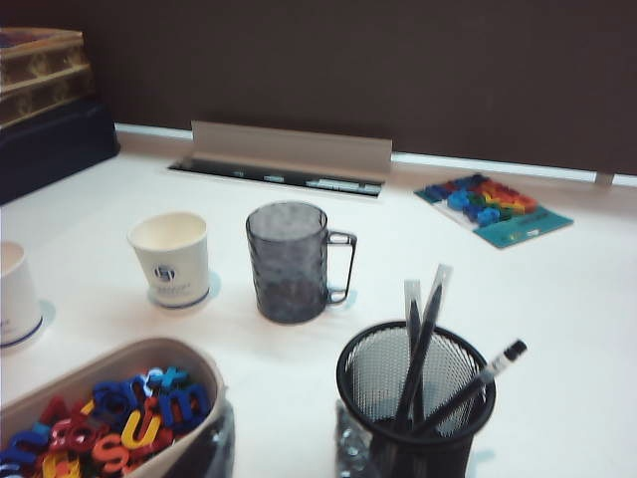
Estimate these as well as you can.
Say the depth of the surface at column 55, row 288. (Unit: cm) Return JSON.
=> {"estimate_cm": 50.4}
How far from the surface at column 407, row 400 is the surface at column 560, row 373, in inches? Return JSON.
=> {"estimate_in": 7.3}
